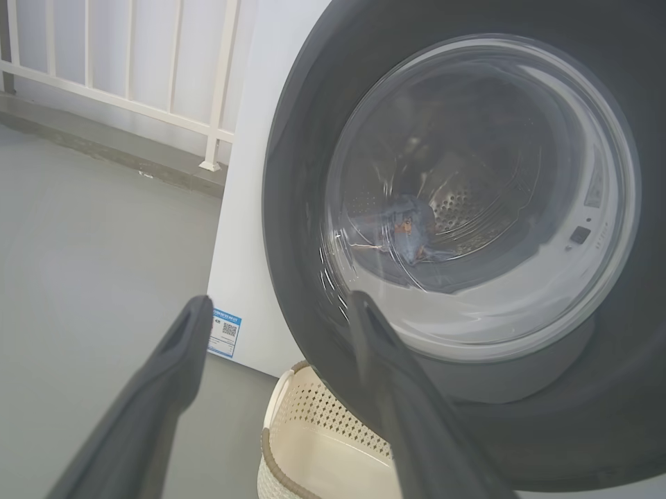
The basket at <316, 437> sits 58 cm from the camera.
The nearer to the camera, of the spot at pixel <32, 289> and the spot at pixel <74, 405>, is the spot at pixel <74, 405>.
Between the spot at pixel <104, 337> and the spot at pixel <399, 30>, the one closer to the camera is the spot at pixel <399, 30>.
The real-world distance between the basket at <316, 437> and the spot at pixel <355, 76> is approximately 56 cm.
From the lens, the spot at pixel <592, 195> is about 45 cm away.
